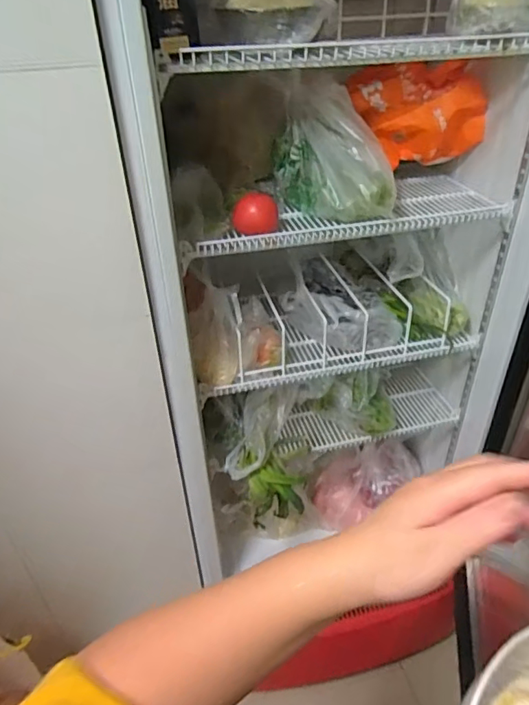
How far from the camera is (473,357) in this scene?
3.385ft

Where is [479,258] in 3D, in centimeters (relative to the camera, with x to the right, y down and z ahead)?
(42.9, -18.8, 100.9)

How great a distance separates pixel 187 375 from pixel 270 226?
0.867 feet

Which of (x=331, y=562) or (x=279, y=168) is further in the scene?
(x=279, y=168)

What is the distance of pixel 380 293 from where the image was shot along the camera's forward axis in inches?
42.19

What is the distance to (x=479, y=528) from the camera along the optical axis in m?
0.285

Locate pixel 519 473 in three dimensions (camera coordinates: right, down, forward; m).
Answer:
(0.148, 0.070, 0.294)

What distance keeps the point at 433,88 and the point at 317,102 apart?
337 mm

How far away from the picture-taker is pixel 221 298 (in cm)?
88.4

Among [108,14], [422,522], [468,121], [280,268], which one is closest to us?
[422,522]

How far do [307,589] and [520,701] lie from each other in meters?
0.125

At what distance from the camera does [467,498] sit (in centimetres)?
29.3

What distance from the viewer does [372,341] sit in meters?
0.965

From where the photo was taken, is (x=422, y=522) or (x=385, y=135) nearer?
(x=422, y=522)

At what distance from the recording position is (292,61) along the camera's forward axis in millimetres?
634

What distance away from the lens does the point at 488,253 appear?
95.6cm

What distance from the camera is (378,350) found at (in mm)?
960

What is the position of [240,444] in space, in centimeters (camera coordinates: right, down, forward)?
(-4.8, 17.9, 99.0)

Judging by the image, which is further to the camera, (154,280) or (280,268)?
(280,268)

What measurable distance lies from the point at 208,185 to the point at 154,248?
0.185 m

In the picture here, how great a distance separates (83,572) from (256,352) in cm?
64.0

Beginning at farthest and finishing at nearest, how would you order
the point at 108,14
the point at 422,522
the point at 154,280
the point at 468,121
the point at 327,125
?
the point at 468,121 > the point at 327,125 > the point at 154,280 > the point at 108,14 > the point at 422,522

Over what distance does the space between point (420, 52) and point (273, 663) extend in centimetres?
72.2
